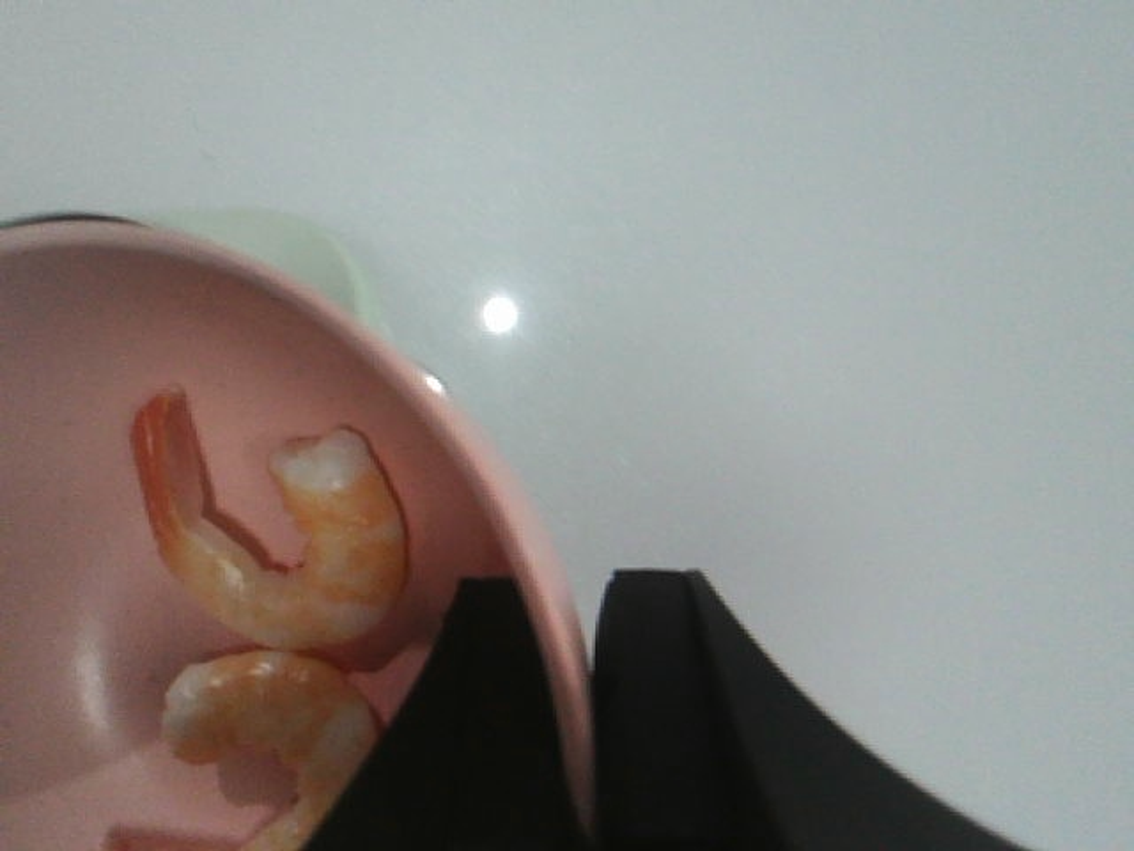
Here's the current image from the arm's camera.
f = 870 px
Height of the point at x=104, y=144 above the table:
5 centimetres.
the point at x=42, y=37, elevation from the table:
5 centimetres.
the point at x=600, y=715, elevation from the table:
20 centimetres.
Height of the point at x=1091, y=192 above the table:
0 centimetres.
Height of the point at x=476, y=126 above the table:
0 centimetres.
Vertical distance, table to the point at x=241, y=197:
3 centimetres.
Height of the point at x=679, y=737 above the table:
20 centimetres.
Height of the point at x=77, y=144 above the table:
5 centimetres.
